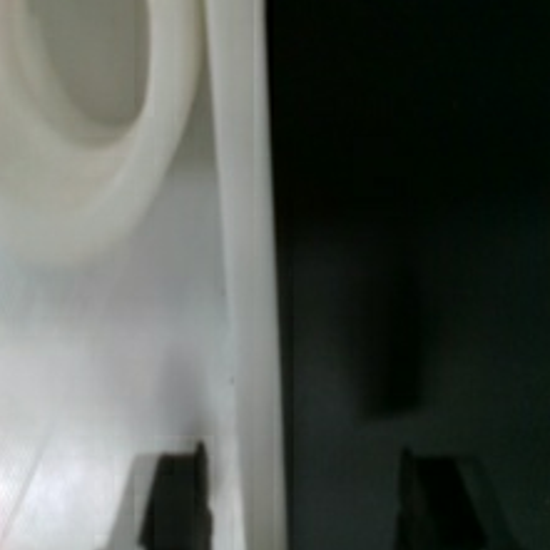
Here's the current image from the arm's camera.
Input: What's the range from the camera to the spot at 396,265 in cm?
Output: approx. 11.1 cm
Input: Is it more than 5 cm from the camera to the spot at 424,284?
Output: yes
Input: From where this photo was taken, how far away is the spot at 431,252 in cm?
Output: approx. 11.0 cm
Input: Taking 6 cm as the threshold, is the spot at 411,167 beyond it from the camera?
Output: yes
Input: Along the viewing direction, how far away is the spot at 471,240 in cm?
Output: approx. 11.0 cm
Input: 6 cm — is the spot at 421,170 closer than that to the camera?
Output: no
